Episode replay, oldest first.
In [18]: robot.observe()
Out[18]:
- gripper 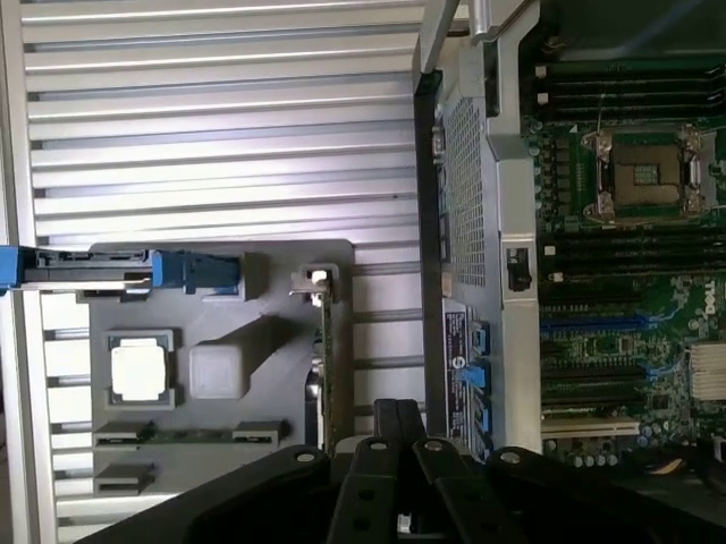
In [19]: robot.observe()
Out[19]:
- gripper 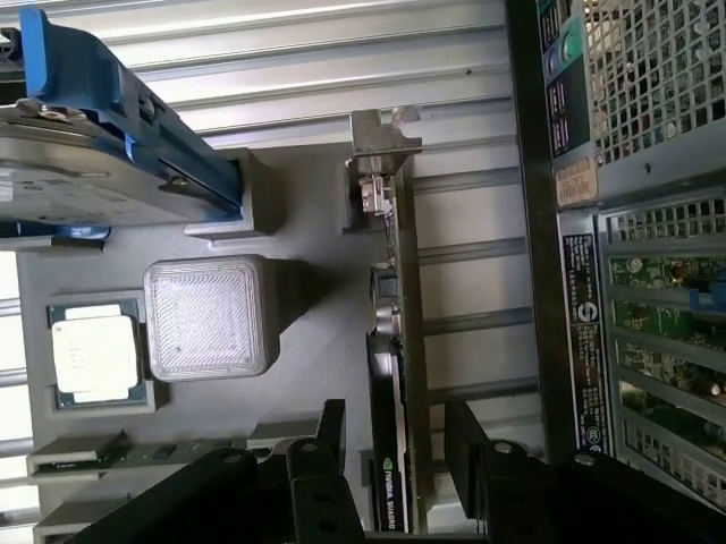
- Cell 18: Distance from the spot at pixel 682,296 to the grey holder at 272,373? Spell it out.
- thirteen inches
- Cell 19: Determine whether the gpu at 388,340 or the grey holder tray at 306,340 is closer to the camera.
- the gpu
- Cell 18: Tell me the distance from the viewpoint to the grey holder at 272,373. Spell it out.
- fifteen inches
